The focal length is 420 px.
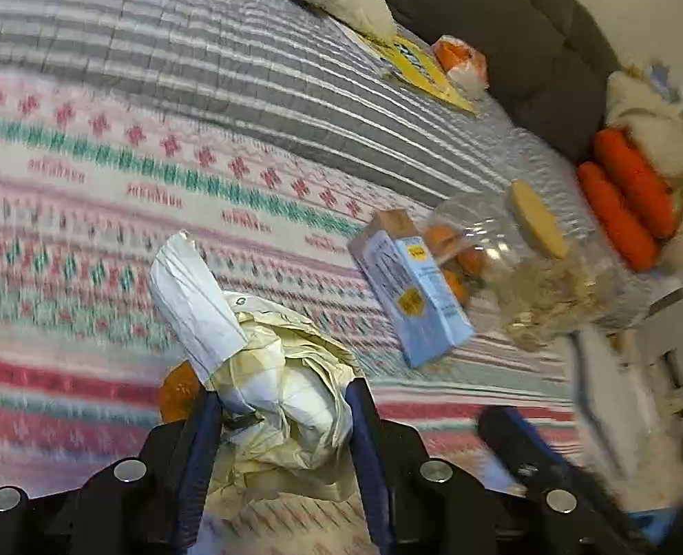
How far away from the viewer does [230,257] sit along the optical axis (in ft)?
0.926

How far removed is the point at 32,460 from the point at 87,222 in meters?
0.144

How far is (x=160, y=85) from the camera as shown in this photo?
0.296 meters

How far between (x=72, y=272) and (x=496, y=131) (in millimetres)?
722

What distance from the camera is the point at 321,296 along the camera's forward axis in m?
0.319

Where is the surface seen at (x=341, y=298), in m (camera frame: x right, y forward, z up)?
(0.000, 0.330, -0.016)

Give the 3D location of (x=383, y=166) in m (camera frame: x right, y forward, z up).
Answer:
(0.045, 0.432, 0.115)

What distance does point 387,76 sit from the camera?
448 mm

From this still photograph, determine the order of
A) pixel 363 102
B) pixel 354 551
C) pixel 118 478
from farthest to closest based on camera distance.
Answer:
pixel 363 102, pixel 354 551, pixel 118 478

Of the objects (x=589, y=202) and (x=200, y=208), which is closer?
(x=200, y=208)

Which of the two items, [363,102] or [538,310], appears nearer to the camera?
[363,102]

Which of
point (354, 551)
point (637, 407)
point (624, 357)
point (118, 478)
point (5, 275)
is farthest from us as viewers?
point (624, 357)

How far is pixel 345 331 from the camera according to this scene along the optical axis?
315 millimetres

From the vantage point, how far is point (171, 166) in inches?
11.10

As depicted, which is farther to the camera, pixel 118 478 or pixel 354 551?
pixel 354 551

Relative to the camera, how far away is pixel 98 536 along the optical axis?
0.052 meters

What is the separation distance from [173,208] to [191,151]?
0.183 feet

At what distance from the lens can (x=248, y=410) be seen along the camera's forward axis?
0.365 ft

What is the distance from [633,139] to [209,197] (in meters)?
1.233

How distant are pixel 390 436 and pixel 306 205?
27.8cm

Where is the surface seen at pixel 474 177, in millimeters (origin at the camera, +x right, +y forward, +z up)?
(171, 515, 127)

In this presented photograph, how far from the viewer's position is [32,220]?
0.199 metres

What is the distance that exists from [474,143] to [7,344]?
559mm
